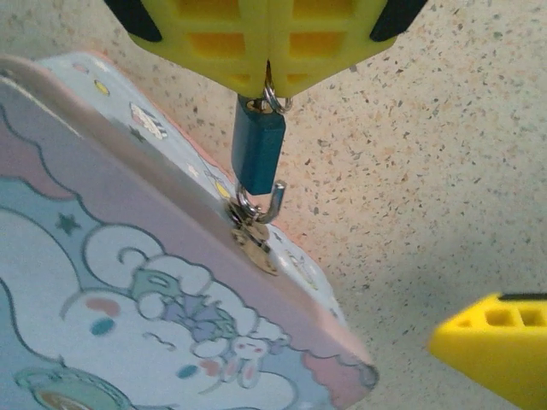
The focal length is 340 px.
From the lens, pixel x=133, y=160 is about 0.08 m away.
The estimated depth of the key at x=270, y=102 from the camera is 0.09 m.
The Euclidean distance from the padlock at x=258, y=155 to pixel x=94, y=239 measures 0.05 m.
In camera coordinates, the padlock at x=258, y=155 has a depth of 0.10 m.
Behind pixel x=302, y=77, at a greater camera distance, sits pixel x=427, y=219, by 0.12 m.
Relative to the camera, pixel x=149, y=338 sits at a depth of 0.10 m.
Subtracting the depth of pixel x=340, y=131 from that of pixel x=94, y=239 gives -0.08 m.
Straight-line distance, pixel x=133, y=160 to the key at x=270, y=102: 0.04 m.
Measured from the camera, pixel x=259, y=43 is 0.06 m away.
